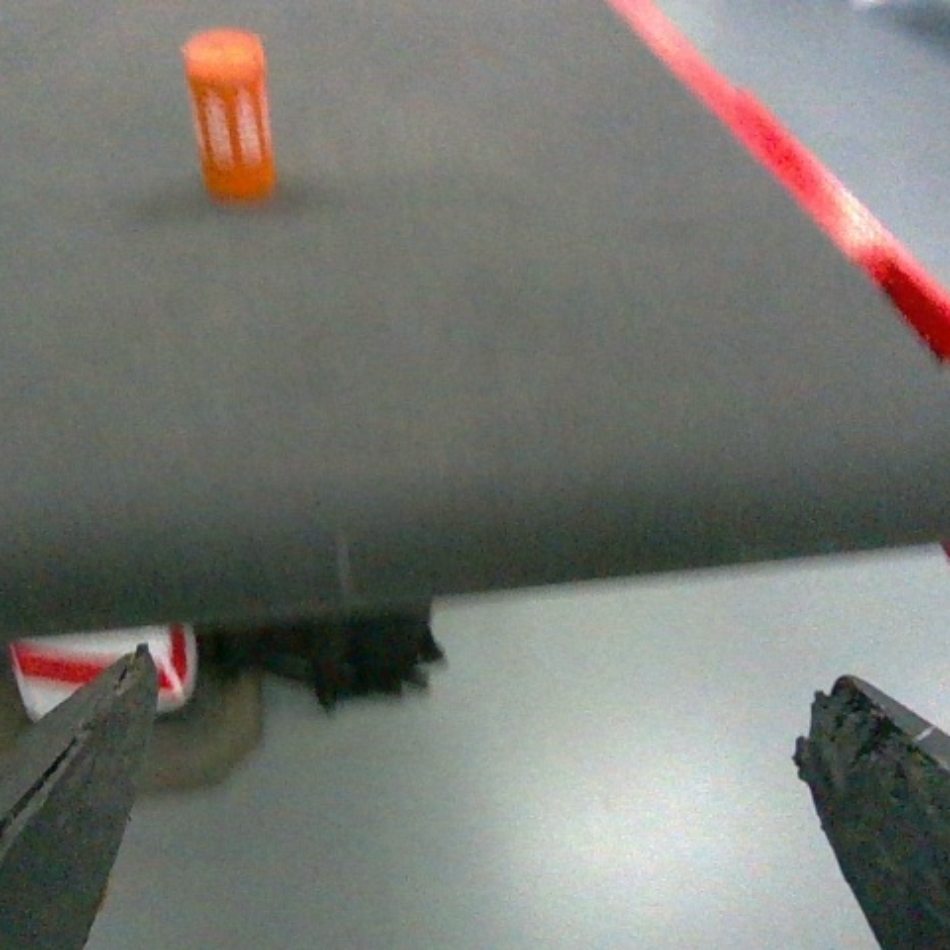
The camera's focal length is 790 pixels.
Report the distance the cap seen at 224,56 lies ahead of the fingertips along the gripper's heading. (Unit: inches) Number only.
16.4
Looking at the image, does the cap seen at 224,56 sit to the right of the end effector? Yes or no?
no
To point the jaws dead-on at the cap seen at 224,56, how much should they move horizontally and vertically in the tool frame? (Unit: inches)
3.9 to the left, 2.4 up
